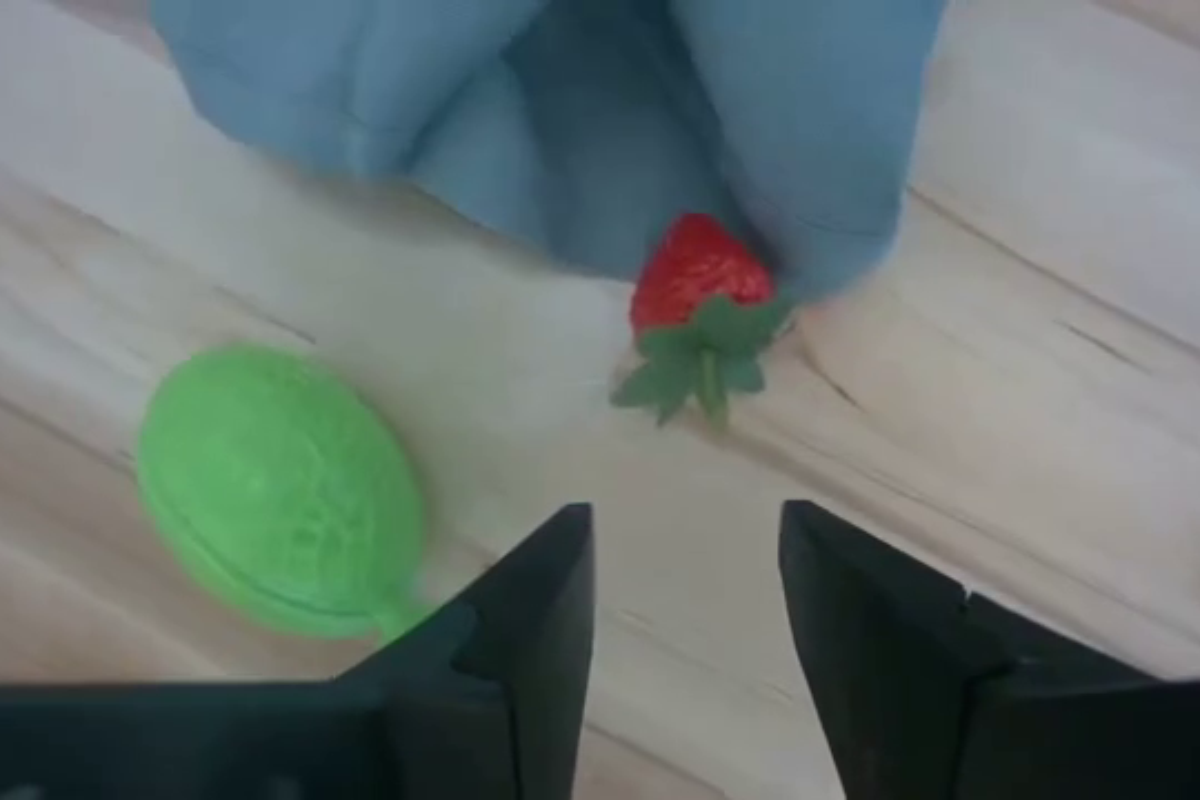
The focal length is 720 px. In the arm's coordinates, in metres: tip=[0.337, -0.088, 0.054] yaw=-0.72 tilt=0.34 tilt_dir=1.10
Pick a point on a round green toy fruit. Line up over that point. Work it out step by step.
Round green toy fruit: at (278, 490)
Going straight down, the gripper lands at: (688, 473)
Gap right in the picture: about -0.079 m
Gap up in the picture: about 0.002 m
Picture right, in the arm's axes = (cos(yaw), sin(yaw)) = (cos(-0.72), sin(-0.72)) = (0.752, -0.659)
Picture up, in the arm's axes = (-sin(yaw), cos(yaw)) = (0.659, 0.752)
Move = gap right * picture right + gap up * picture up = -0.079 * (0.752, -0.659) + 0.002 * (0.659, 0.752) = (-0.058, 0.054) m
New position = tip + move = (0.337, -0.088) + (-0.058, 0.054) = (0.279, -0.034) m
Distance to move = sqrt((-0.058)^2 + 0.054^2) = 0.079 m
Lined up before the move (within 0.02 m)? 0.079 >= 0.02, so no
